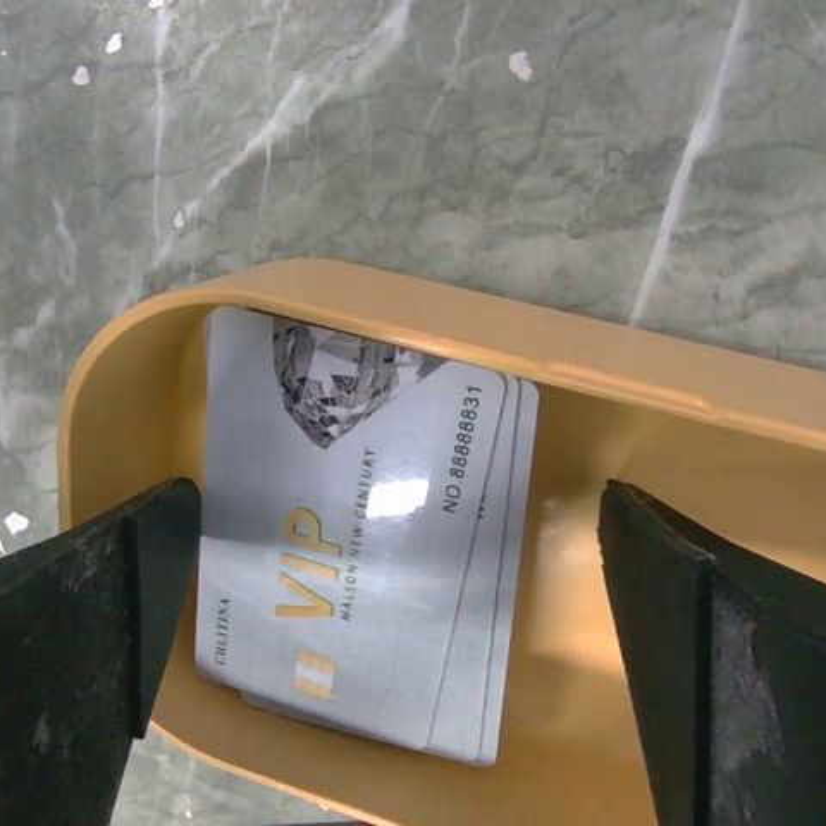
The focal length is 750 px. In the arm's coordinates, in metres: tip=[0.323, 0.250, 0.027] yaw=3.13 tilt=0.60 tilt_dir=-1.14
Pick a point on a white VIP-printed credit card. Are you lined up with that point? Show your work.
White VIP-printed credit card: at (369, 437)
Spot straight below the gripper: (397, 503)
Error right in the image ≈ -0.001 m
Error up in the image ≈ 0.019 m
Image right, in the arm's axes = (cos(yaw), sin(yaw)) = (cos(3.13), sin(3.13)) = (-1.000, 0.012)
Image up, in the arm's axes = (-sin(yaw), cos(yaw)) = (-0.012, -1.000)
Move = error right × image right + error up × image up = -0.001 × (-1.000, 0.012) + 0.019 × (-0.012, -1.000) = (0.001, -0.019) m
Goal = tip + move = (0.323, 0.250) + (0.001, -0.019) = (0.324, 0.231) m
Length of the move = √(0.001² + (-0.019)²) = 0.019 m
Lined up (within 0.02 m)? 0.019 < 0.02, so yes
